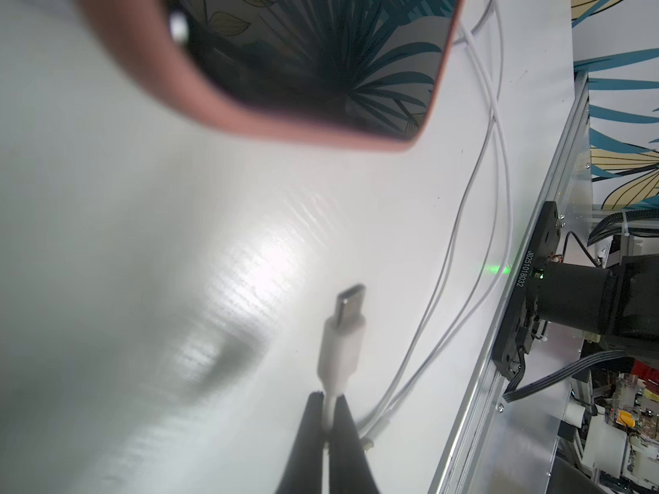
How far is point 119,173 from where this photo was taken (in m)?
0.07

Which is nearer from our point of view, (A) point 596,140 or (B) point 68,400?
(B) point 68,400

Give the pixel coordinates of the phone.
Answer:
(203, 98)

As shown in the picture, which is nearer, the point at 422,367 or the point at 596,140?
the point at 422,367

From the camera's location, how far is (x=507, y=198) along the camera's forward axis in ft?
0.83

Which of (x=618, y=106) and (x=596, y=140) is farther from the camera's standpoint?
(x=596, y=140)

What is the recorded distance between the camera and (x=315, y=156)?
0.358 feet

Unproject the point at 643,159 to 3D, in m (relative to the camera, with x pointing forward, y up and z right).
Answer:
(0.462, 0.134, 0.515)

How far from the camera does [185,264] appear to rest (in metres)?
0.09

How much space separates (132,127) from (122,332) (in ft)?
0.17

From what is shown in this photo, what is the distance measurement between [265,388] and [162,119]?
9.6 centimetres

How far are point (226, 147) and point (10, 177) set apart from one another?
49 millimetres

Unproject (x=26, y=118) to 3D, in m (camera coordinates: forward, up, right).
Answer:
(0.059, 0.026, -0.066)

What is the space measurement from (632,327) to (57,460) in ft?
1.25

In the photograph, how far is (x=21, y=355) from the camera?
0.213 feet

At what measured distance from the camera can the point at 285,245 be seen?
0.354 feet

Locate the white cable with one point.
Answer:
(331,390)

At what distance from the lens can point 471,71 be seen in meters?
0.19

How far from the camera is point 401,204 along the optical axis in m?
0.15
